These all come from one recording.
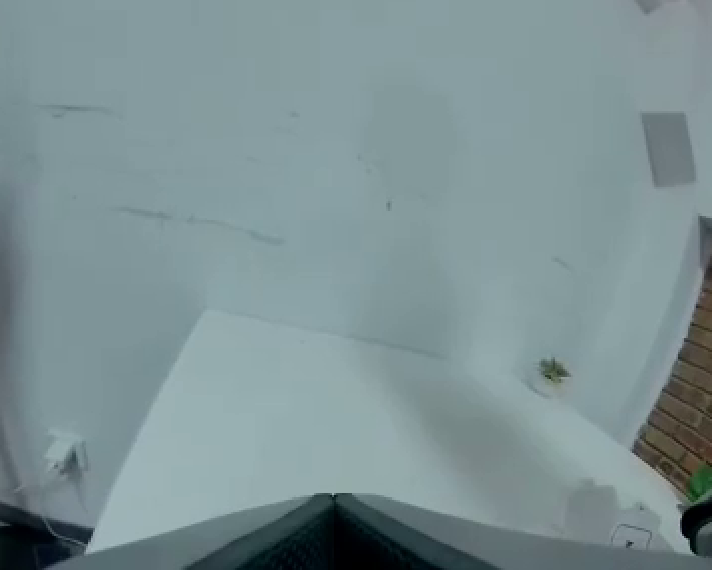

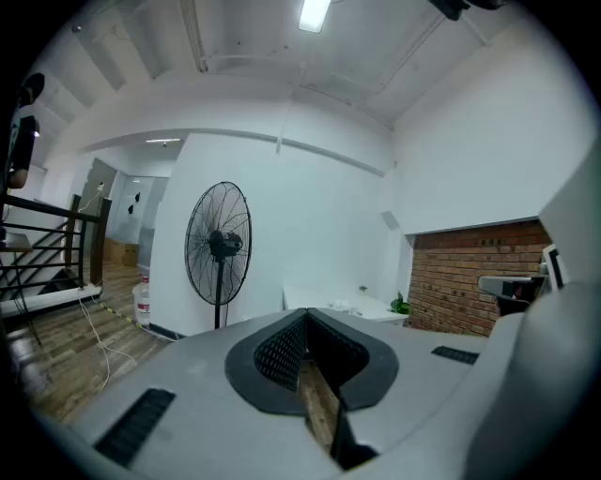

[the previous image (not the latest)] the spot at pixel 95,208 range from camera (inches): 14.9
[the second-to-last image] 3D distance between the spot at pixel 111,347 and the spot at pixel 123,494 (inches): 16.5
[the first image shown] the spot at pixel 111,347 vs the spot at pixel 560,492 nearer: spot at pixel 560,492
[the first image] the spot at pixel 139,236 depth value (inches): 16.1
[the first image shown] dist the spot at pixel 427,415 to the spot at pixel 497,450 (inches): 3.6
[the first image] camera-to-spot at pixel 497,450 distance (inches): 11.9
